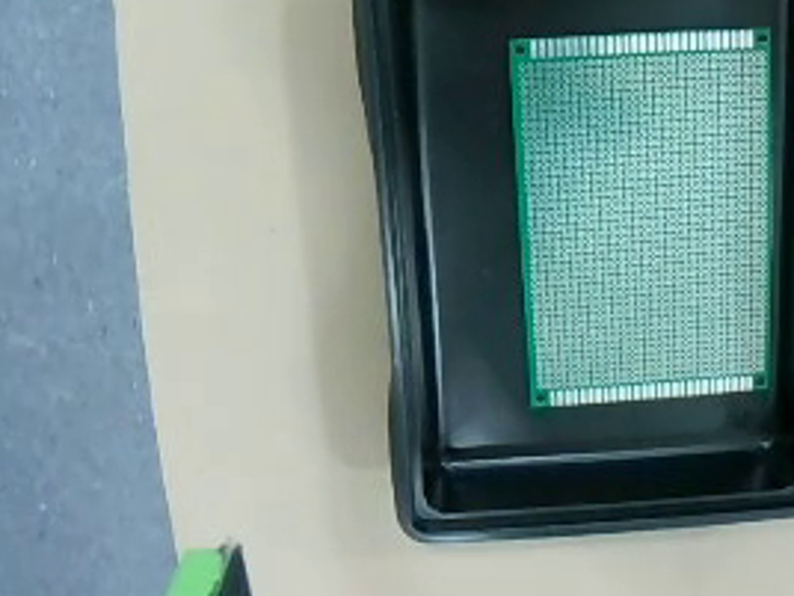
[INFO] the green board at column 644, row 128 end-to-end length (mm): 119
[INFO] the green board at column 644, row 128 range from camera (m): 0.321
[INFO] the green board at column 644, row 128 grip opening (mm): 79
